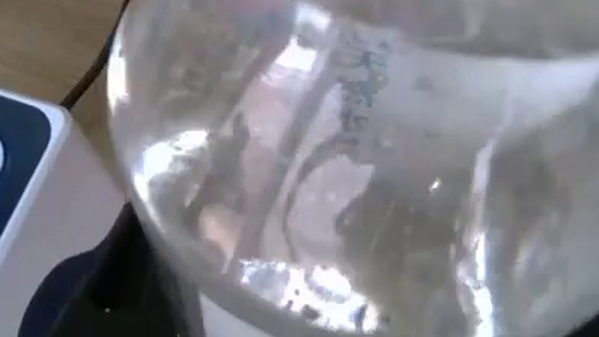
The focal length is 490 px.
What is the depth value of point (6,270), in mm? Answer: 140 mm
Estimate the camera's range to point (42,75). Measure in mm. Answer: 264 mm
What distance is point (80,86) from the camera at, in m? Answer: 0.260 m
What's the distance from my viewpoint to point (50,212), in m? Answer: 0.155 m
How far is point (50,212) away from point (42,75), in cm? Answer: 14.1 cm
